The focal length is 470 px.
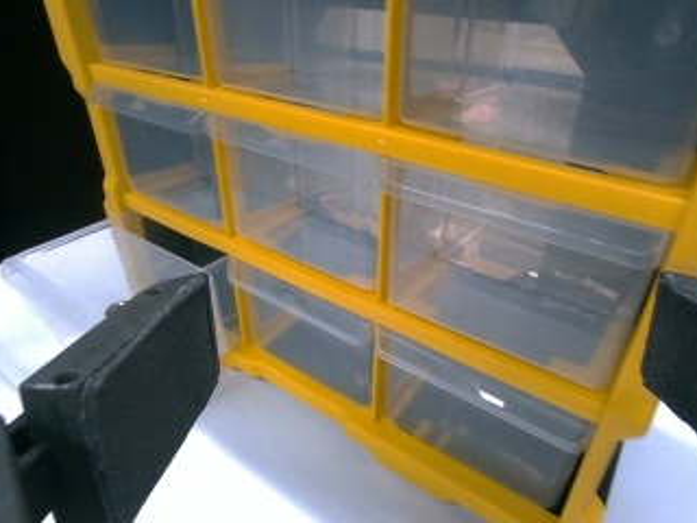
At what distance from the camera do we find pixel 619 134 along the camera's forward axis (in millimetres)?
155

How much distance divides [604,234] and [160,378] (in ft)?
0.487

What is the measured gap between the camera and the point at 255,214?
0.985 feet

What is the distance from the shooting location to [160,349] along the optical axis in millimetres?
77

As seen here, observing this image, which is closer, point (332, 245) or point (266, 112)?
point (266, 112)

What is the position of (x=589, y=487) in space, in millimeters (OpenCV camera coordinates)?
(111, 105, 209)

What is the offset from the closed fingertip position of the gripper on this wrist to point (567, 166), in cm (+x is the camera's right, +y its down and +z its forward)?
(6.2, -4.3, 5.6)

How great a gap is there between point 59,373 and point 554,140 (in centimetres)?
16.6

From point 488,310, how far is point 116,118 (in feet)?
0.971

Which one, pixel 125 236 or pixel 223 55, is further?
pixel 125 236

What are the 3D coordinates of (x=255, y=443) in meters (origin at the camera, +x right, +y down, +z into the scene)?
(-0.061, 0.122, 0.322)

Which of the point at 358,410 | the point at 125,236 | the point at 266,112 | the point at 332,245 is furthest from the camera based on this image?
the point at 125,236

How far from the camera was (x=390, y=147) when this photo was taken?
20.6cm

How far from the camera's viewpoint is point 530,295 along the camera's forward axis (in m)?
0.200

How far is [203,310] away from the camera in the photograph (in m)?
0.090

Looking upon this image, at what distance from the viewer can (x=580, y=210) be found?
16.3 centimetres

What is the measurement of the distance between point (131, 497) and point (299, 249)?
0.221 meters

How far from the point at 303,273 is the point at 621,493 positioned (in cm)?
24.0

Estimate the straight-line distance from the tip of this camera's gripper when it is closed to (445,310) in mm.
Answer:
125

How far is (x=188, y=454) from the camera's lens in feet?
1.038

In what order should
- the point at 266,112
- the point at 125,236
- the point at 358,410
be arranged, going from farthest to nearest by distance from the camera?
the point at 125,236
the point at 358,410
the point at 266,112

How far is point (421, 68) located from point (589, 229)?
92 mm

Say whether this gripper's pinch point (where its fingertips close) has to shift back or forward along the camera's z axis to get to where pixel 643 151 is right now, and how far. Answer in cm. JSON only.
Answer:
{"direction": "forward", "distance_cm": 4.1}

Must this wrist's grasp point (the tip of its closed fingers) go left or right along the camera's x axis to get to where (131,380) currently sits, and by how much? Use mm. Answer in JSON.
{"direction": "left", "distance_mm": 49}

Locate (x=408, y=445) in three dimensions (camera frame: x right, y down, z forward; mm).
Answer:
(37, 114, 288)

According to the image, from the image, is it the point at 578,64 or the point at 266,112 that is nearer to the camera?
the point at 578,64

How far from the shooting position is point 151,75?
0.302 m
